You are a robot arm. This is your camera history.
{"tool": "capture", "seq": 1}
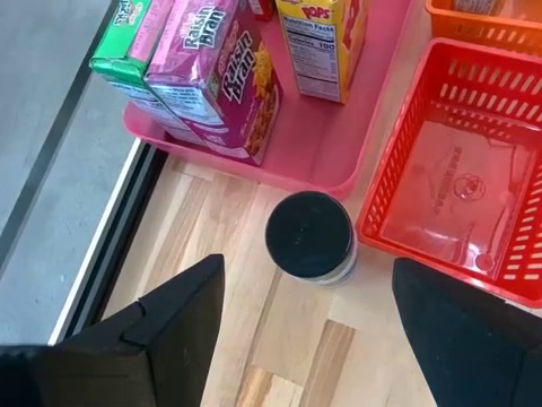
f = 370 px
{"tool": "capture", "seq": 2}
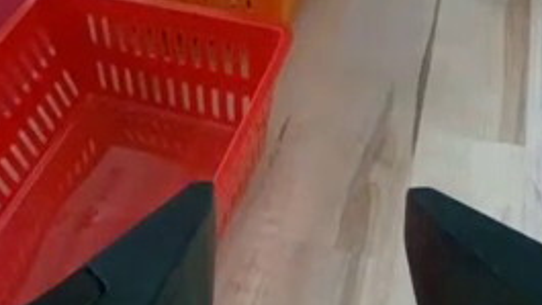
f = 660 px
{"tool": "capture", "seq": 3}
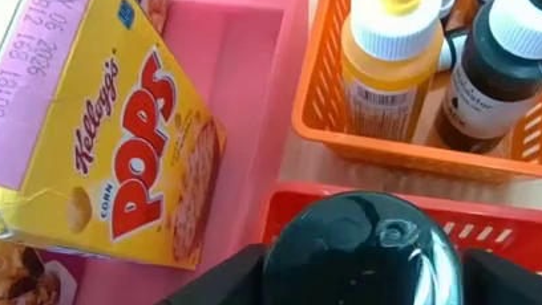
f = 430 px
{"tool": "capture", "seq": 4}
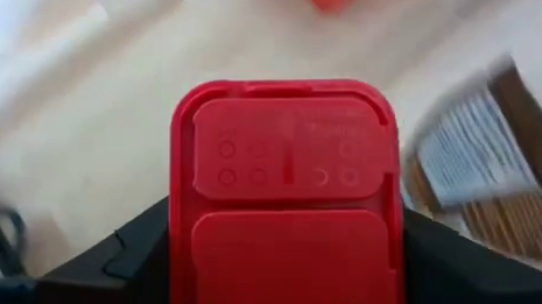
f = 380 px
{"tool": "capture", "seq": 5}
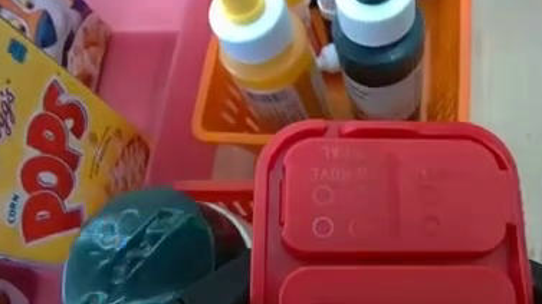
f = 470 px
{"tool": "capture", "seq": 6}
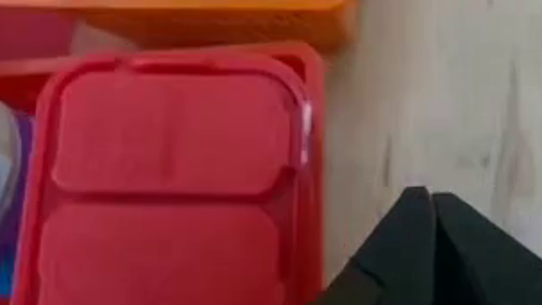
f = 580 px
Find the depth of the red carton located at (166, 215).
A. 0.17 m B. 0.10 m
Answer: B
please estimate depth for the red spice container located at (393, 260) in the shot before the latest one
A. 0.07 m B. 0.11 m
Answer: A
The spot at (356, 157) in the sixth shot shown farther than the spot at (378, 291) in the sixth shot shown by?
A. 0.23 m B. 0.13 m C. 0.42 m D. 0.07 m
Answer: B
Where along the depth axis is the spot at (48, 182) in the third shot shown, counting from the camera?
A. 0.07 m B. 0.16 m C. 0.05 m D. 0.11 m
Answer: D
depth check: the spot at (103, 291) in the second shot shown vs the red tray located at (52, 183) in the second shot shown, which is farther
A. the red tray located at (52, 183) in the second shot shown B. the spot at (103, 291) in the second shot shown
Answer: A
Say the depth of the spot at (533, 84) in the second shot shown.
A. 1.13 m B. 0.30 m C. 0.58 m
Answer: B
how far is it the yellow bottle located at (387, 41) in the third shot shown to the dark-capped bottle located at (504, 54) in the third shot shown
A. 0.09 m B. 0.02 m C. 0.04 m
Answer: C
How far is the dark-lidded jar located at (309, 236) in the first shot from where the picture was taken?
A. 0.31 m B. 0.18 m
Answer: B
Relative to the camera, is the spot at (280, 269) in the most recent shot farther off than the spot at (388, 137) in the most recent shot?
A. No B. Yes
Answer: A
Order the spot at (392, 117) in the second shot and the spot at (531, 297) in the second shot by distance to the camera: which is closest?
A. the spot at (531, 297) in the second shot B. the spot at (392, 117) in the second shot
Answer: A
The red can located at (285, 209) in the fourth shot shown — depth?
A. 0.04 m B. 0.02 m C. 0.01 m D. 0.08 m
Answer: D
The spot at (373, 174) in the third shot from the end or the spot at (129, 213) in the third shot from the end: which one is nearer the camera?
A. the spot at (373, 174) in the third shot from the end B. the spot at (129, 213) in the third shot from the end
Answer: A
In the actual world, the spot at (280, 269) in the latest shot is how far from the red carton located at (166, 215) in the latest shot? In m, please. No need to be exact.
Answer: 0.02 m.
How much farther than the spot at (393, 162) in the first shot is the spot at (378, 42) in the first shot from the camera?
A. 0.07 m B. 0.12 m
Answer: A
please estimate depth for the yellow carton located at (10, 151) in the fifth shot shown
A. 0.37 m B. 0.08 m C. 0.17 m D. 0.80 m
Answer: C
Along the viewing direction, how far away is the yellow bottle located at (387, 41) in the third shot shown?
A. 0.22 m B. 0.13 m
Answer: B
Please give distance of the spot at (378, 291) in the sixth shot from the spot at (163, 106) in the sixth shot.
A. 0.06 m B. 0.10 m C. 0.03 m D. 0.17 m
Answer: A
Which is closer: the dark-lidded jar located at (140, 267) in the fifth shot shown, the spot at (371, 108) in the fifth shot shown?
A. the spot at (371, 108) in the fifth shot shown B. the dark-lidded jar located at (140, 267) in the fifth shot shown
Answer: B
